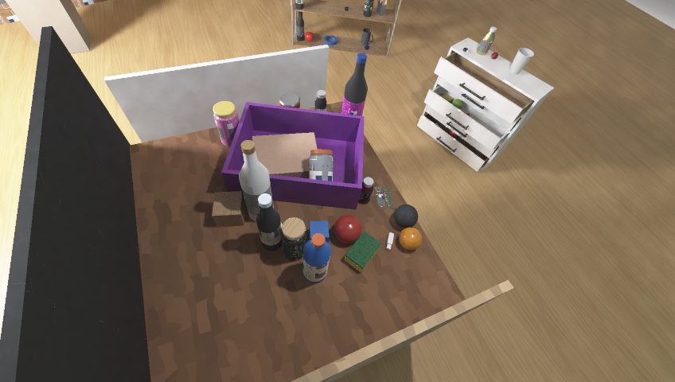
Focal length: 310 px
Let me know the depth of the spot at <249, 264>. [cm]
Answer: 86.2 cm
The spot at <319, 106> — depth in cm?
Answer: 110.7 cm
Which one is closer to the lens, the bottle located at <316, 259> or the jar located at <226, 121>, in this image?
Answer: The bottle
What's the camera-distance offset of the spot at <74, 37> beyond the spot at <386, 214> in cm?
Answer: 114.0 cm
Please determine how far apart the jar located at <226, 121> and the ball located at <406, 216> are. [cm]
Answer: 62.8 cm
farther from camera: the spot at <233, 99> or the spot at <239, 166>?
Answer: The spot at <233, 99>
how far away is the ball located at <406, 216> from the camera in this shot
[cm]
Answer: 92.1 cm
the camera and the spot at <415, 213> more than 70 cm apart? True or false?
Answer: True
